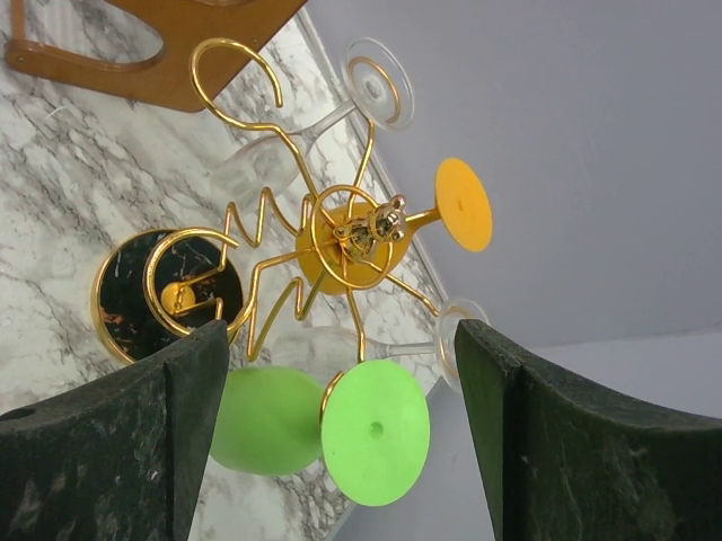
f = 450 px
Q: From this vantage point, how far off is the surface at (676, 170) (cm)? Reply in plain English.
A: The surface at (676, 170) appears at a camera distance of 54.4 cm.
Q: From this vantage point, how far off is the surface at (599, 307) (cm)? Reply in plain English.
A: The surface at (599, 307) appears at a camera distance of 68.4 cm.
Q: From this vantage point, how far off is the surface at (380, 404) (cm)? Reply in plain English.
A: The surface at (380, 404) appears at a camera distance of 24.4 cm.
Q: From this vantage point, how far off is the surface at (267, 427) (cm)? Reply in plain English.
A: The surface at (267, 427) appears at a camera distance of 28.7 cm.
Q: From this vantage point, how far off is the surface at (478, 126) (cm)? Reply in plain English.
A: The surface at (478, 126) appears at a camera distance of 66.0 cm.
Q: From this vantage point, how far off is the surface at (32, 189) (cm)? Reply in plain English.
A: The surface at (32, 189) appears at a camera distance of 41.0 cm.
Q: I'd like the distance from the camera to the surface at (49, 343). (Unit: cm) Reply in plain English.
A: The surface at (49, 343) is at a depth of 39.5 cm.
